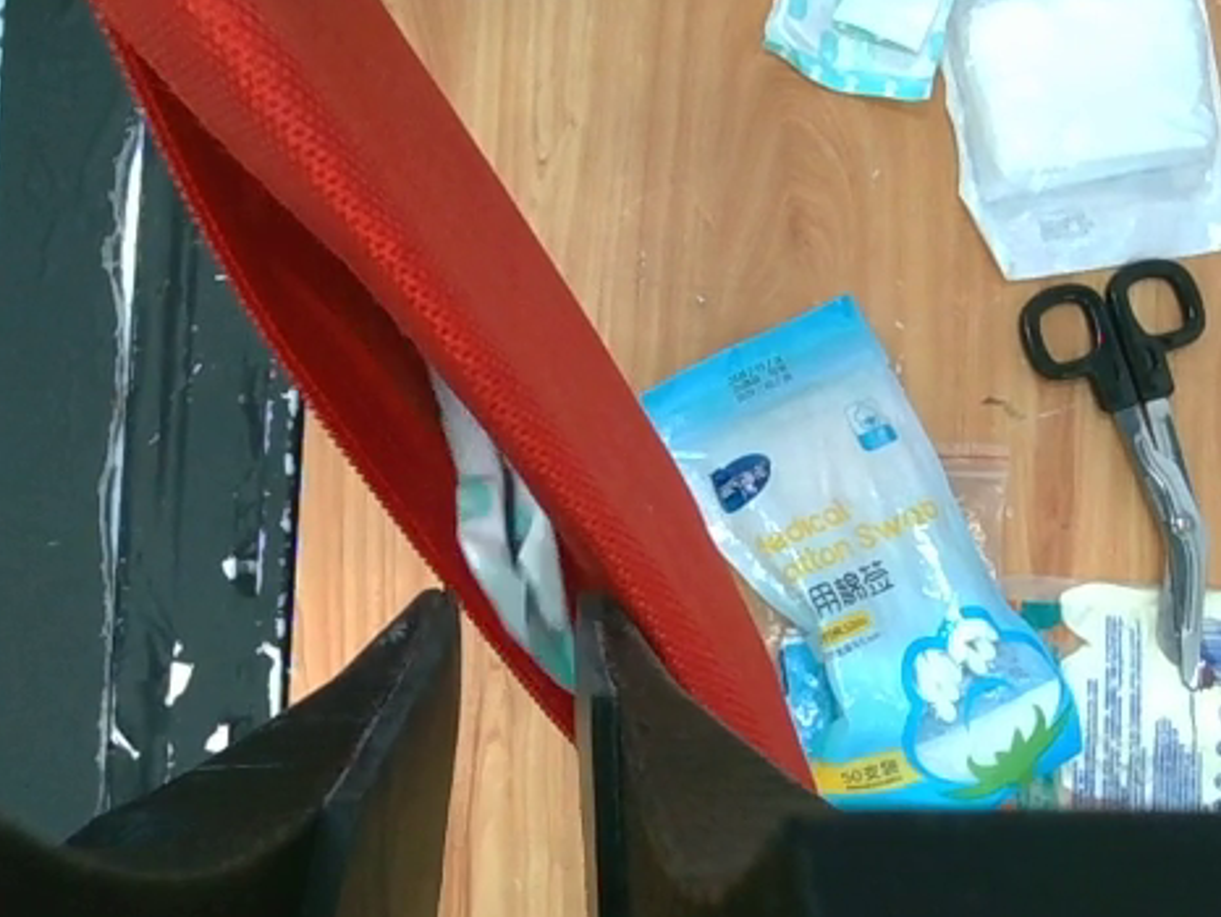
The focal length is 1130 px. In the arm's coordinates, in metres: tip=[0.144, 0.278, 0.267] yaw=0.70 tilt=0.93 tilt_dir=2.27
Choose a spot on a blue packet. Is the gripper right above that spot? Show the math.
Blue packet: pixel (928, 698)
Where the gripper would land: (515, 615)
Offset right in the picture ≈ 0.121 m
Offset up in the picture ≈ -0.039 m
Picture right, in the arm's axes = (cos(yaw), sin(yaw)) = (cos(0.70), sin(0.70)) = (0.765, 0.644)
Picture up, in the arm's axes = (-sin(yaw), cos(yaw)) = (-0.644, 0.765)
Move = offset right × picture right + offset up × picture up = 0.121 × (0.765, 0.644) + (-0.039) × (-0.644, 0.765) = (0.118, 0.048) m
New position = tip + move = (0.144, 0.278) + (0.118, 0.048) = (0.262, 0.326) m
Length of the move = √(0.118² + 0.048²) = 0.127 m
Lined up (within 0.02 m)? 0.127 ≥ 0.02, so no
